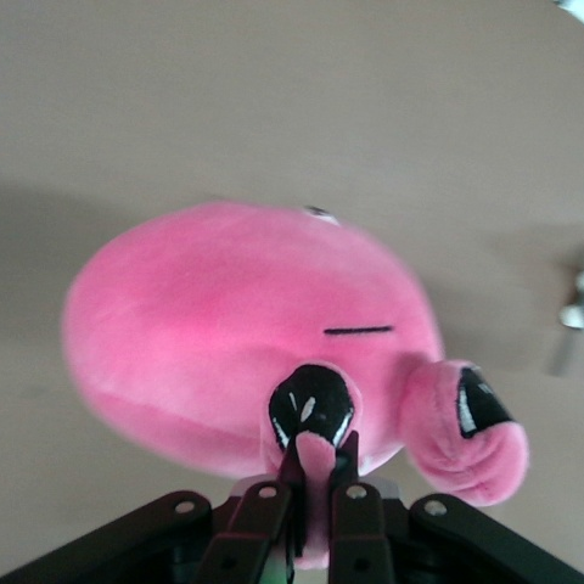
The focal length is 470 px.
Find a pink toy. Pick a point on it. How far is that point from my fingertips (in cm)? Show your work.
Where the fingertips would meet: at (323, 475), depth ≈ 16.4 cm
Pink toy: at (234, 331), depth ≈ 17.7 cm
Forward = object depth - fingertip depth = 17.7 - 16.4 = 1.3 cm
Right of the fingertips ≈ -3.4 cm
Down from the fingertips ≈ -4.9 cm
Straight-line distance = √(forward² + right² + down²) = √(1.3² + (-3.4)² + (-4.9)²) = 6.1 cm
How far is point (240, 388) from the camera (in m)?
0.17
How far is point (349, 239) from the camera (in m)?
0.21
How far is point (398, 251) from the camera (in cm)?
68.0
